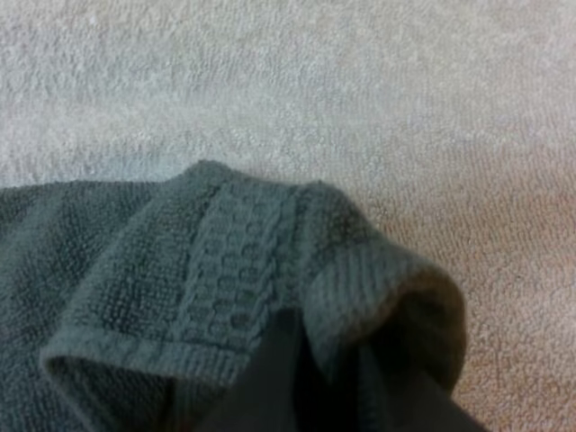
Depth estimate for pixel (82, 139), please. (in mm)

229

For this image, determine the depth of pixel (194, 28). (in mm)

239

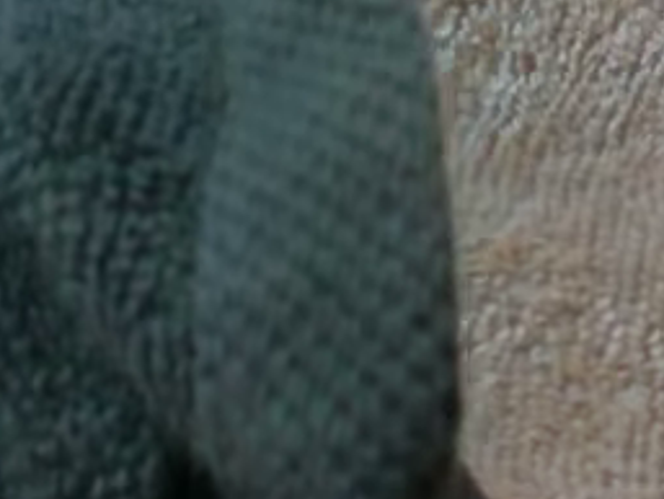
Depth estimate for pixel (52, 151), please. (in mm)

127

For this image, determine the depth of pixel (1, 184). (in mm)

128

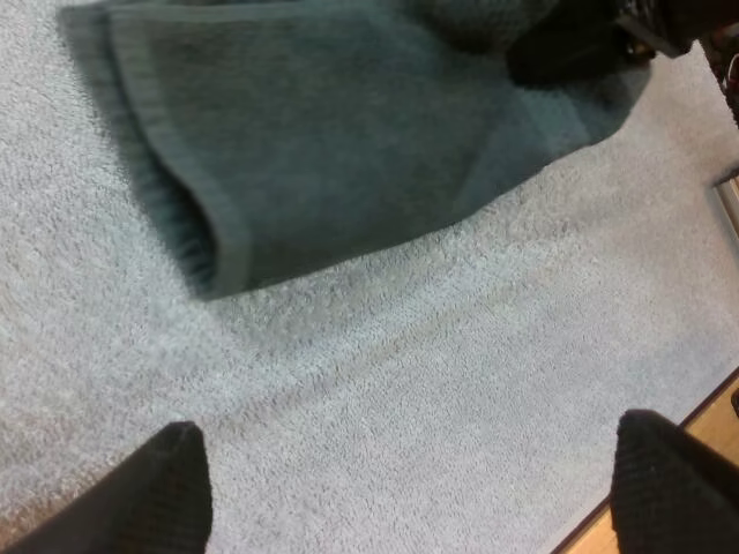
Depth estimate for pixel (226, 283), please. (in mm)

302

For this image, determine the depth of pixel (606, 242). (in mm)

451

